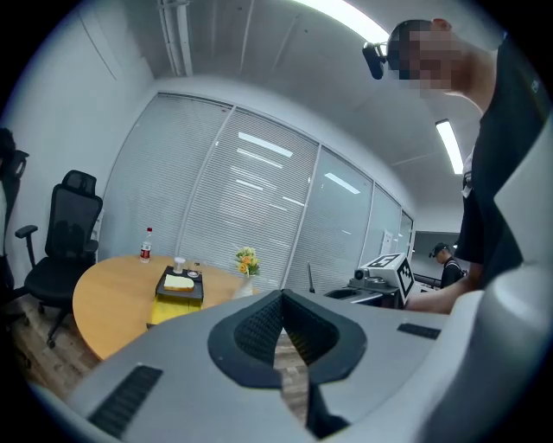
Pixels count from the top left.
| sensor-to-point 281,147 distance (millimetres) | 1304 |
| camera depth of point 373,298 (millimetres) | 143 |
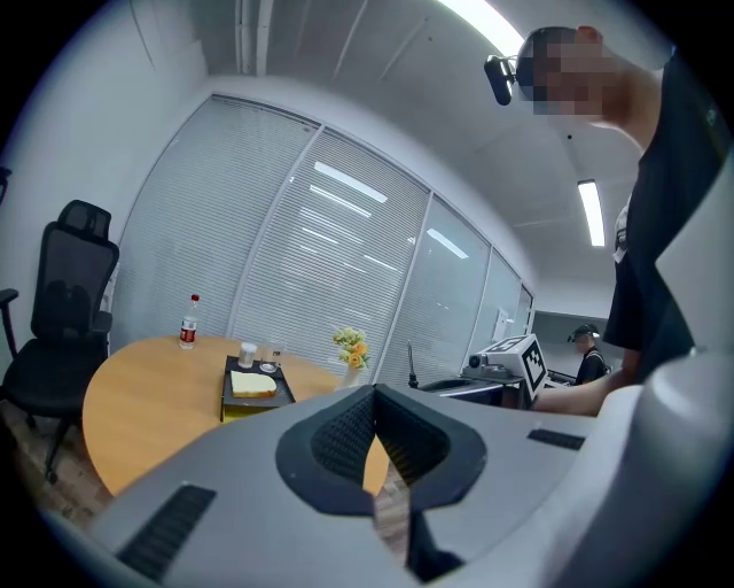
| sensor-to-point 369,253 distance (millimetres) | 1239 |
| camera depth of point 233,155 (millimetres) | 816 |
